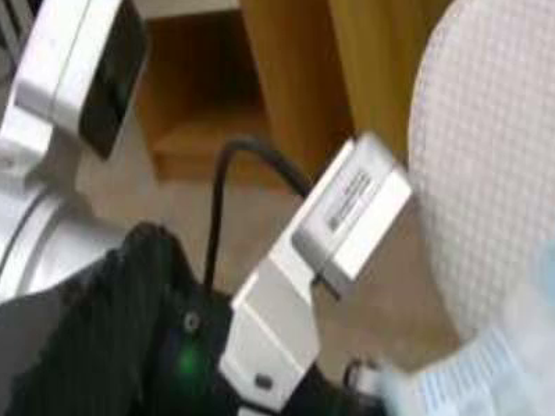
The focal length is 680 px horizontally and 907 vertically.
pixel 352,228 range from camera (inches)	9.2
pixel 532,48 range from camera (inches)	8.9
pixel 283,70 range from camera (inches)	49.6
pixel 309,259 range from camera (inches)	9.3
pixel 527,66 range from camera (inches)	8.9
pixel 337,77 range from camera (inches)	54.2
